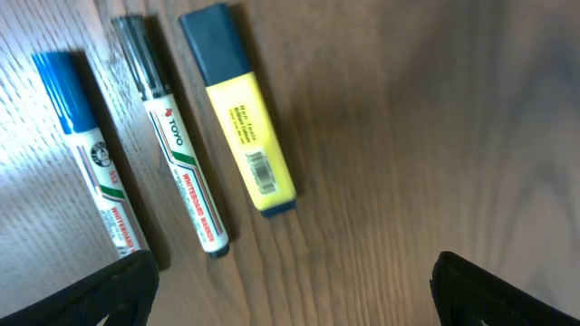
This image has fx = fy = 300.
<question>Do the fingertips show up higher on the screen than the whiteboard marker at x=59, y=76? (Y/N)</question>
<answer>N</answer>
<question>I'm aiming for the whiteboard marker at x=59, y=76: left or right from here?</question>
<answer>left</answer>
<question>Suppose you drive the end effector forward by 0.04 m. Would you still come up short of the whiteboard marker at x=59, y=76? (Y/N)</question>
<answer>Y</answer>
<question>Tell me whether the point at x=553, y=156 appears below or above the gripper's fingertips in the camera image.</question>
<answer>above</answer>
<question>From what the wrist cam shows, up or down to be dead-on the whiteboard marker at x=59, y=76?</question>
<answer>up</answer>
